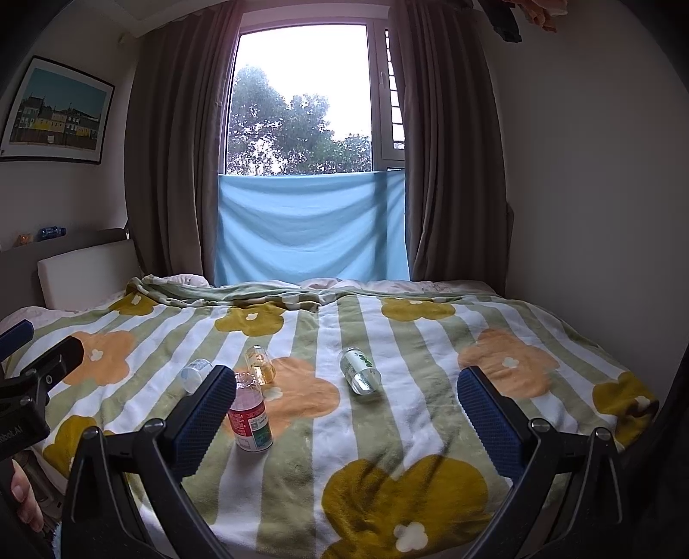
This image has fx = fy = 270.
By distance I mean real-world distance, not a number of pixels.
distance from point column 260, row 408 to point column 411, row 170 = 122.5 centimetres
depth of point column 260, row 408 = 35.3 centimetres
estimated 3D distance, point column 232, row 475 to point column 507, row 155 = 159.0 centimetres
